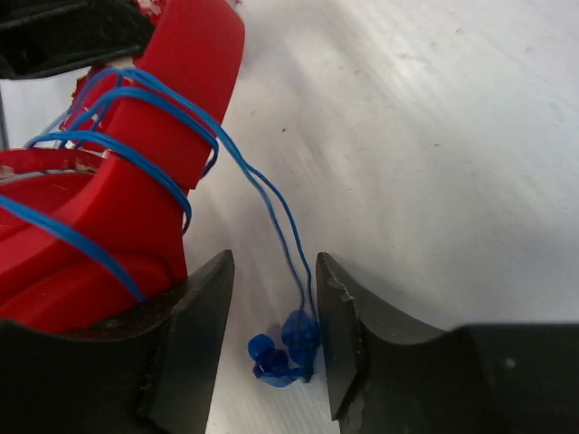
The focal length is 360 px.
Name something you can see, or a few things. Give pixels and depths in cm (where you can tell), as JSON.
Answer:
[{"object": "earcup", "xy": [303, 333], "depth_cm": 14.7}, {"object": "small blue plug", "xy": [282, 355], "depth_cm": 15.0}, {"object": "blue cable", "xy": [146, 162]}]

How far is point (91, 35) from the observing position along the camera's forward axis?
161mm

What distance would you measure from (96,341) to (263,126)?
14.4 cm

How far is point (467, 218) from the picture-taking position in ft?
0.39

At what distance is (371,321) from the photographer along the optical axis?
79 millimetres

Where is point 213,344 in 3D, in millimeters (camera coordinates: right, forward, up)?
(-26, 120, -41)

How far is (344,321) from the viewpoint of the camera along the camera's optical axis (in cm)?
9.0

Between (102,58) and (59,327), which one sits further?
(102,58)

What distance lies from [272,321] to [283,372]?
27 mm

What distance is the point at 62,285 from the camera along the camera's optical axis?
8.2 centimetres

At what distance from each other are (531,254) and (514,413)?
0.10 m

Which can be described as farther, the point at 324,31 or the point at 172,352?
the point at 324,31

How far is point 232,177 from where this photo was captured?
0.618ft

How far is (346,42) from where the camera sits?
0.15 m

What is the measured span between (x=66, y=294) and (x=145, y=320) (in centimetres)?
2.1

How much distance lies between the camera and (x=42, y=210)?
0.271 feet

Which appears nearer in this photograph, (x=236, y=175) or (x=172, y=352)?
(x=172, y=352)

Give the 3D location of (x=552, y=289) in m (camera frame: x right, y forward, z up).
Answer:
(0.078, 0.104, -0.020)
